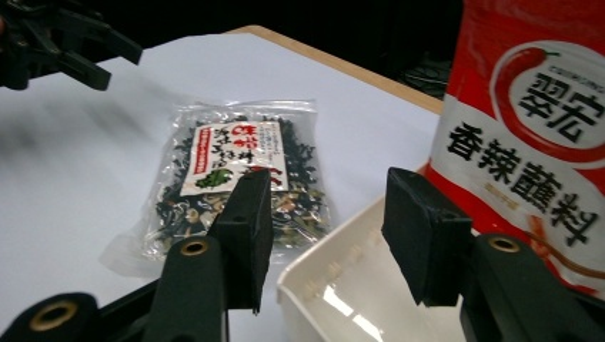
Find the real distance, not the image one, between the point at (x=443, y=160) and the point at (x=557, y=208). Roughly 8.5 centimeters
In this photo, does the point at (x=547, y=79) lie less than 30 centimeters from the point the shot was taken from? True or false? True
Which one's nearer, the point at (x=507, y=124) or the point at (x=90, y=97)? The point at (x=507, y=124)
Depth reading at the point at (x=443, y=160)? Roughly 25.3 centimeters
At what distance from the camera does the point at (x=557, y=208) appear? Roughly 18.4 centimeters
Is the point at (x=478, y=118) or is the point at (x=582, y=97) the farther one from the camera? The point at (x=478, y=118)
Any idea how far the point at (x=478, y=118) is from the point at (x=547, y=79)? Roughly 5.3 centimeters
From the point at (x=507, y=124), how far is the point at (x=582, y=97)? Roughly 4.7 centimeters
